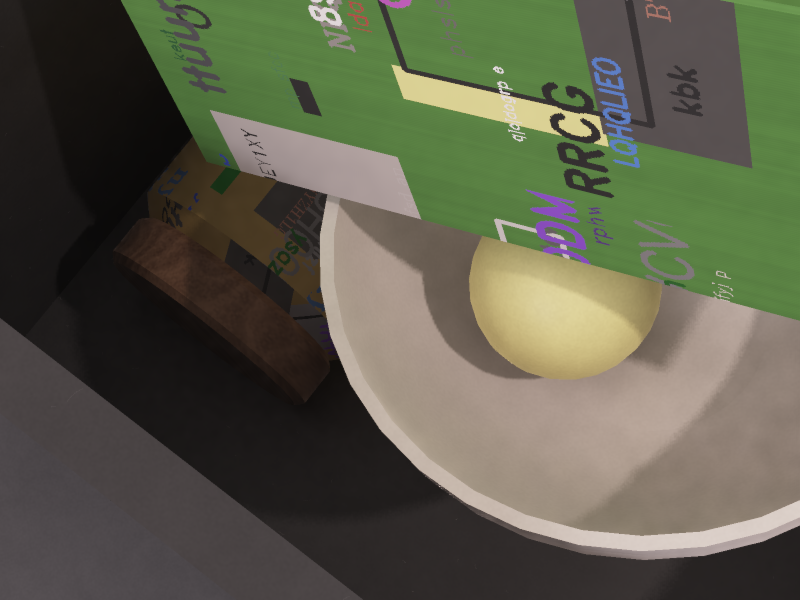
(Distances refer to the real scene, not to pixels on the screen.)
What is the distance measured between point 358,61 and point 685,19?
73 millimetres

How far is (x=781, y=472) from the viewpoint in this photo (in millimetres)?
366

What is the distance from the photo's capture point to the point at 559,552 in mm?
470

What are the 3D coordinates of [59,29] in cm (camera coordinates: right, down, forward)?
(-7.8, -6.2, 39.2)

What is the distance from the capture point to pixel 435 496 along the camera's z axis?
1.559ft

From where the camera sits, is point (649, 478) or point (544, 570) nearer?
point (649, 478)

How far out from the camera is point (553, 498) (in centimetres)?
36.9

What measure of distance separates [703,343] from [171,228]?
137 millimetres

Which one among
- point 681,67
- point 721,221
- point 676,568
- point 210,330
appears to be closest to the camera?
point 681,67

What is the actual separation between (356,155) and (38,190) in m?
0.126

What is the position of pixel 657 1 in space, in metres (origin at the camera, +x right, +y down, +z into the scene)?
(0.039, -0.046, 0.261)

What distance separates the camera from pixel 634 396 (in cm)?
39.1

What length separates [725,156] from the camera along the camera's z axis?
0.286 metres

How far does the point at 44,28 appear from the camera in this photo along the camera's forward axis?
385mm

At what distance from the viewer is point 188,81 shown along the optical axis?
1.146 ft

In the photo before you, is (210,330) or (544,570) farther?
(544,570)

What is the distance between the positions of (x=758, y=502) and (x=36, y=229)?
204 mm
